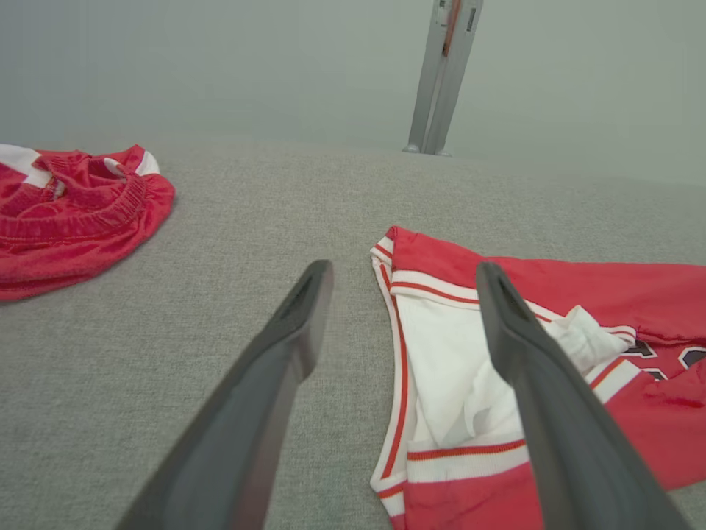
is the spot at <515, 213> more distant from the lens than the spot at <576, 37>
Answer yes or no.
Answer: No.
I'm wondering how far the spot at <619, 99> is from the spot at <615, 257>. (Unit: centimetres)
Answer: 58.7
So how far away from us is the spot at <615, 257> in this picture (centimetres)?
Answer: 31.0
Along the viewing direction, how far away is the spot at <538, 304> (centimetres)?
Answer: 24.1
